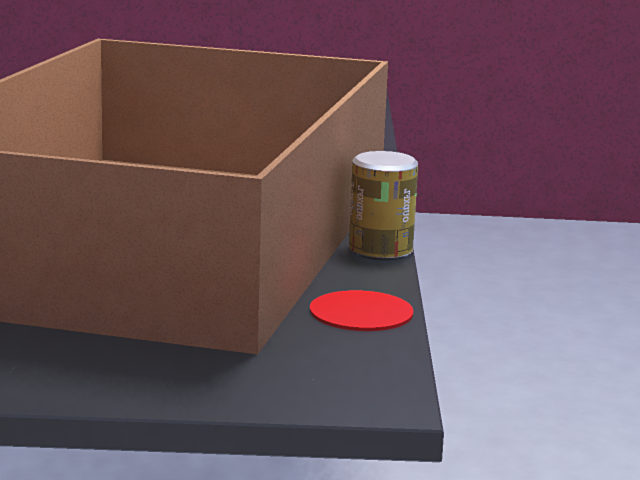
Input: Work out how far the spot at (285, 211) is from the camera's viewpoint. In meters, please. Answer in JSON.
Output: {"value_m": 1.36}
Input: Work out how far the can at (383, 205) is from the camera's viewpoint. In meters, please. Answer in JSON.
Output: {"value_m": 1.56}
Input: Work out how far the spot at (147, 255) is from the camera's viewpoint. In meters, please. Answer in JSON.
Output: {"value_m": 1.31}
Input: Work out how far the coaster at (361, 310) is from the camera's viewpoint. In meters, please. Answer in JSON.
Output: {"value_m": 1.42}
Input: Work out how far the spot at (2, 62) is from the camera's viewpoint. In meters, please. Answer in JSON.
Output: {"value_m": 4.33}
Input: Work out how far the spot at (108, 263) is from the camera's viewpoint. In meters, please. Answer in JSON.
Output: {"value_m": 1.32}
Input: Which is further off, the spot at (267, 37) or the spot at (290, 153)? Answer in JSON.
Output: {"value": "spot at (267, 37)"}
